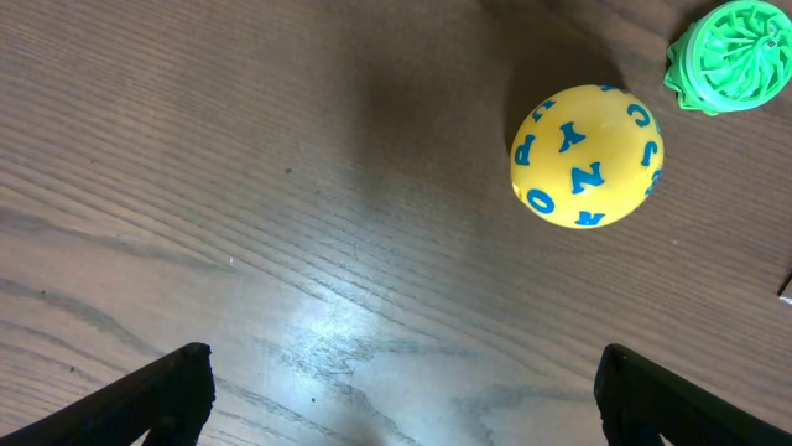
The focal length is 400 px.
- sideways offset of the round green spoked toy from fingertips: right 16.1 centimetres
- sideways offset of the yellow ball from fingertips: right 7.7 centimetres
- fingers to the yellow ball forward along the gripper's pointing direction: 8.9 centimetres
